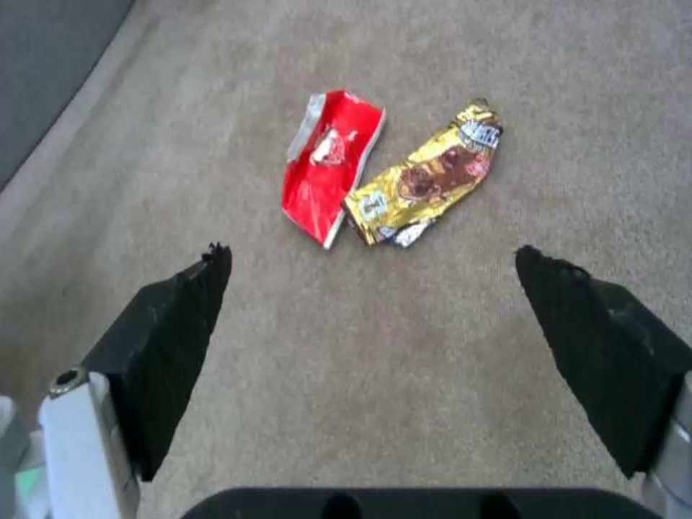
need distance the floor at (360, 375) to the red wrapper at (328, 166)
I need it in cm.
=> The distance is about 18.5 cm.
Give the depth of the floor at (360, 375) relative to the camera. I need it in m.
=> I'd estimate 0.330 m.
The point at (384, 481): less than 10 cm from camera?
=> No
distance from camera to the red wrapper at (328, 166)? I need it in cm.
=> Maybe 40.8 cm.
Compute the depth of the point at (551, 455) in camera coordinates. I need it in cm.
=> I'd say 26.6 cm.
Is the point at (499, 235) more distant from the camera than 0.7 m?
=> No
